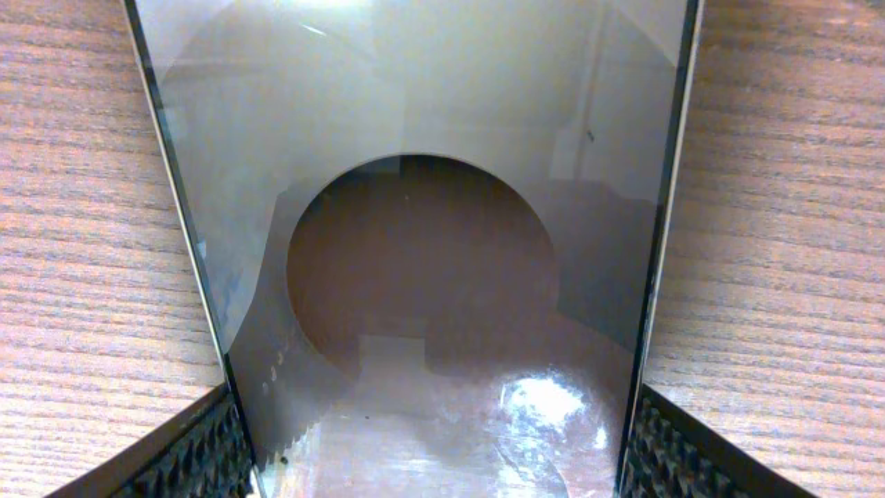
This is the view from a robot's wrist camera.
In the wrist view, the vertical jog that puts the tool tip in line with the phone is 0.057 m up.
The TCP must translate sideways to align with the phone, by 0.003 m to the left.
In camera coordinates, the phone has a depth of 0.068 m.
